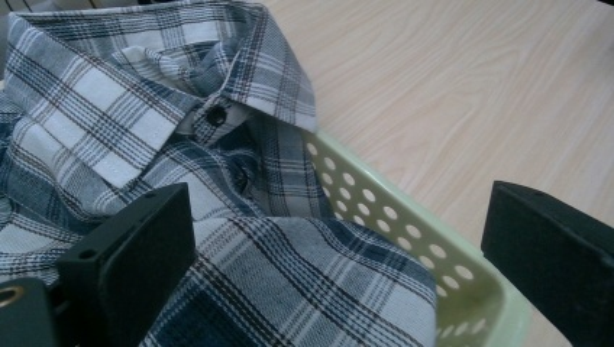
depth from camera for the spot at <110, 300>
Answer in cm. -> 5.8
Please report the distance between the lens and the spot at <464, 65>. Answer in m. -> 0.354
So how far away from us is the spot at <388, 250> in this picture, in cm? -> 14.7
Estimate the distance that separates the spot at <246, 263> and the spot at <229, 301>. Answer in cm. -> 1.4
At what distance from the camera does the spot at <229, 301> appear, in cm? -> 11.0
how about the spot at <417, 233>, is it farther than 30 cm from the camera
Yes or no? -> No.
